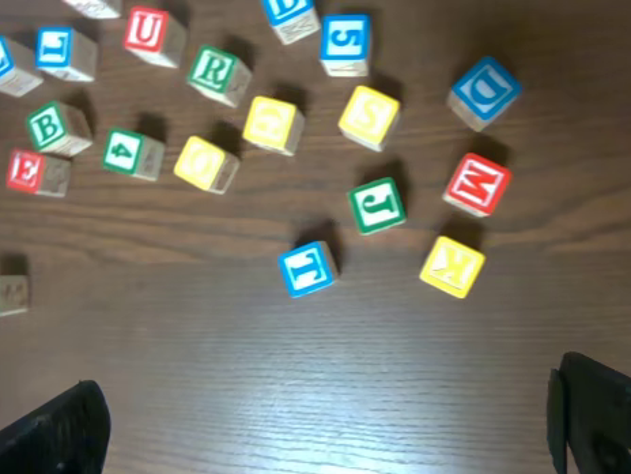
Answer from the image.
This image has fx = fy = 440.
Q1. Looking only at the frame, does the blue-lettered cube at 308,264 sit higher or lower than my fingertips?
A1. The blue-lettered cube at 308,264 is higher in the frame.

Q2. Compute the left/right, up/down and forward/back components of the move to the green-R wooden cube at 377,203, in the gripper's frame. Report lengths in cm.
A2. Move 3.8 cm to the right, 2.4 cm down and 19.7 cm forward.

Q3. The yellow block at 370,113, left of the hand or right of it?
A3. From what I can see, right.

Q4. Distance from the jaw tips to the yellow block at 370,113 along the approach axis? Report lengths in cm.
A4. Around 22.2 cm forward.

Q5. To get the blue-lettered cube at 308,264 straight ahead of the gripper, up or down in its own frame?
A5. For pointing at the blue-lettered cube at 308,264, the required vertical shift in the end effector's frame is down.

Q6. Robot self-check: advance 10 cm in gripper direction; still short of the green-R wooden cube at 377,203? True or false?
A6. True

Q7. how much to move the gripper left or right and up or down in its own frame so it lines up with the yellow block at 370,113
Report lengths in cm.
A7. To line the gripper up with the yellow block at 370,113 in its own frame, it should move 3.3 cm to the right and 2.9 cm up.

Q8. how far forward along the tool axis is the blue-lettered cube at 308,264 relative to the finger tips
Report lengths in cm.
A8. It's 18.9 cm.

